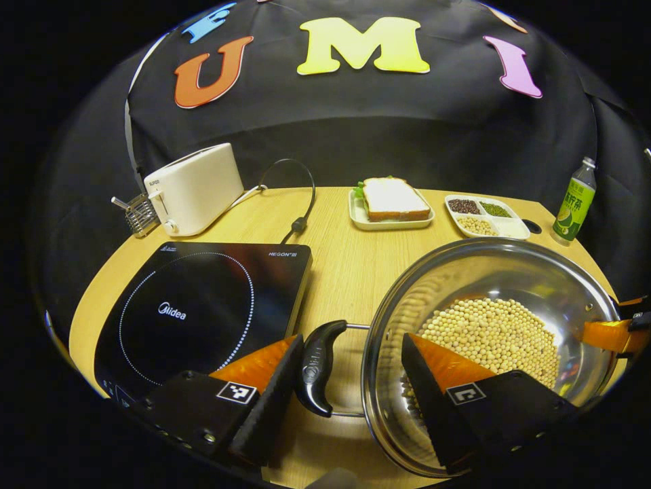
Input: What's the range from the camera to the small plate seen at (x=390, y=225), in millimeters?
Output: 320 mm
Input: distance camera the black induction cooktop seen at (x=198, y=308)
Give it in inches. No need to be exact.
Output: 7 in
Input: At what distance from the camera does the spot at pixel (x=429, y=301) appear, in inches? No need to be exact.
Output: 7 in
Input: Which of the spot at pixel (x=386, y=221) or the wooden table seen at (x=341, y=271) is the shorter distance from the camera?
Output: the wooden table seen at (x=341, y=271)
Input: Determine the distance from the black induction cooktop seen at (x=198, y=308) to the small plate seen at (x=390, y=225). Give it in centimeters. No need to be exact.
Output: 29 cm
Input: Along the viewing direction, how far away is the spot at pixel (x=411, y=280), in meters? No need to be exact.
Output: 0.15 m
